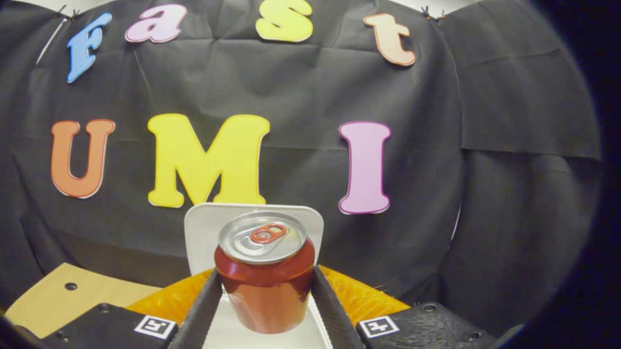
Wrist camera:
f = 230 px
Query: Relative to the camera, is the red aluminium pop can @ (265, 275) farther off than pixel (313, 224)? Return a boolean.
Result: False
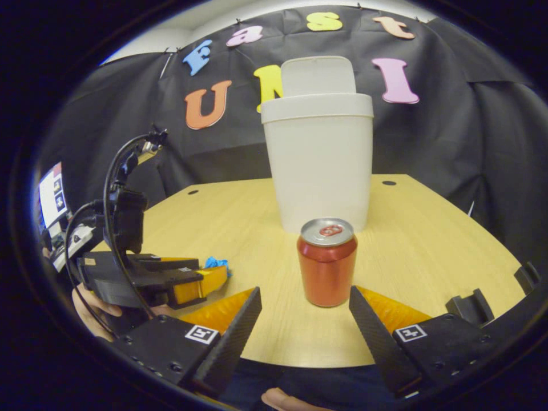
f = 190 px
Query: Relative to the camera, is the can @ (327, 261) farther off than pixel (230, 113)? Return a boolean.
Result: False
